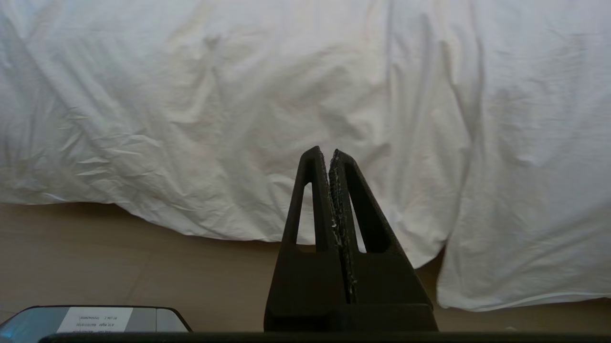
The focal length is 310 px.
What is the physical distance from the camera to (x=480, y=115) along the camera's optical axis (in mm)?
399

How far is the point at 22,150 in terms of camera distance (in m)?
0.577

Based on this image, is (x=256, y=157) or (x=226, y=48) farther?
(x=256, y=157)

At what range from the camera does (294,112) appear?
464mm

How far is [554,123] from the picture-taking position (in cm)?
38.2

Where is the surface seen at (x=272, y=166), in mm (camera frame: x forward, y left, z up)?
(512, 57, 10)

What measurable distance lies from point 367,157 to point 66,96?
498 millimetres

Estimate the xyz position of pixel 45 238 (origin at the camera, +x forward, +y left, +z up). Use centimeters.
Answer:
(85.8, 73.5, -18.5)

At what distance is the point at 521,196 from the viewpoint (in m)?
0.426

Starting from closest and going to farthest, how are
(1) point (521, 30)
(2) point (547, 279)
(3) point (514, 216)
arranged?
(1) point (521, 30), (3) point (514, 216), (2) point (547, 279)

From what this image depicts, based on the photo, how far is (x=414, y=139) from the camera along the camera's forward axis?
0.440 meters

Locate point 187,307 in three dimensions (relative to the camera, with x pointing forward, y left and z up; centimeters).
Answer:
(72.6, 28.3, -32.1)

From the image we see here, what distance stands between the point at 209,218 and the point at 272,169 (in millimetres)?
157

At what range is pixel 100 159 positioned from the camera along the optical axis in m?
0.595

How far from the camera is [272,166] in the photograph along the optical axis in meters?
0.511

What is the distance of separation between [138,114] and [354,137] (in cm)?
34.4

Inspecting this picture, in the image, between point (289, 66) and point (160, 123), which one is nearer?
point (289, 66)

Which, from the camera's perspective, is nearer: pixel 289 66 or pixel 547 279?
pixel 289 66

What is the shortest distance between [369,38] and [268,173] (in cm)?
26.0

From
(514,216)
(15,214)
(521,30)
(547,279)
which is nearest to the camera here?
(521,30)

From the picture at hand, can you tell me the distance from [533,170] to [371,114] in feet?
0.745

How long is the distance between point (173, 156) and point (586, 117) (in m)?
0.579

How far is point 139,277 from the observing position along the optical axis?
77.5cm
